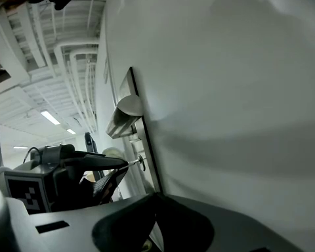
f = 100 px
The spot at pixel (204,91) has a depth from the camera of 8.6 centimeters.
The spot at pixel (228,201) sits 6.9 centimeters from the camera.
Taking depth into account, the spot at pixel (158,176) and the spot at pixel (89,83) are 208.7 centimeters apart.
